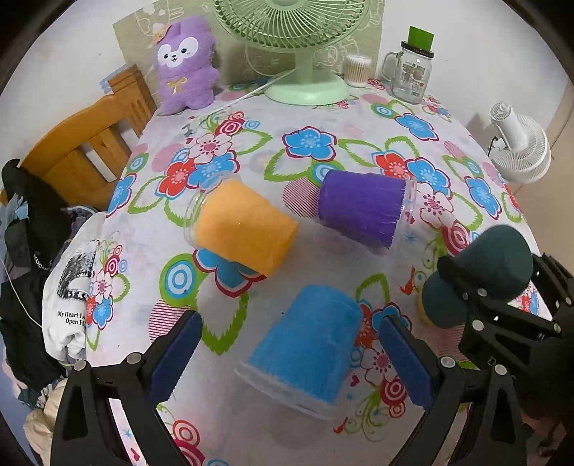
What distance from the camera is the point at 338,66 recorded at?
378mm

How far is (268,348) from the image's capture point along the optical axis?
0.126 meters

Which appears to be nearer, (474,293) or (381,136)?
(474,293)

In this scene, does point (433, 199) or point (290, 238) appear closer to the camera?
point (290, 238)

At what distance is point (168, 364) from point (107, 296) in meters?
0.212

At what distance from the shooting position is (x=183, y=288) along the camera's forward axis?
0.200m

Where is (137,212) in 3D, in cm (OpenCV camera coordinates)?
(-20.5, -5.1, 24.5)

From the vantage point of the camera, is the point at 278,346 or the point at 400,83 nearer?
the point at 278,346

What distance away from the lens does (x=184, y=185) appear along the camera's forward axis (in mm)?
258

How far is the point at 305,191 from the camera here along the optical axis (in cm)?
24.2

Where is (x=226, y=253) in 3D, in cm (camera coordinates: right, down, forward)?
(-4.9, 0.3, 16.8)

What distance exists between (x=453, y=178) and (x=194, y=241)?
0.350 metres

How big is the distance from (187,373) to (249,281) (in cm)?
10.8

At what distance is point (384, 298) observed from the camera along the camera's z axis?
188mm

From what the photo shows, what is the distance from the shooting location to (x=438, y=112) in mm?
342

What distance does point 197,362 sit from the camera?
169 millimetres

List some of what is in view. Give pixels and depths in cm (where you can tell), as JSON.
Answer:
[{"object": "blue cup", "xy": [308, 350], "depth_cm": 11.8}, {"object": "dark teal cup", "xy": [501, 260]}, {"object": "counter", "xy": [358, 118], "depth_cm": 30.9}]

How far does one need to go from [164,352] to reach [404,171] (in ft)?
1.022
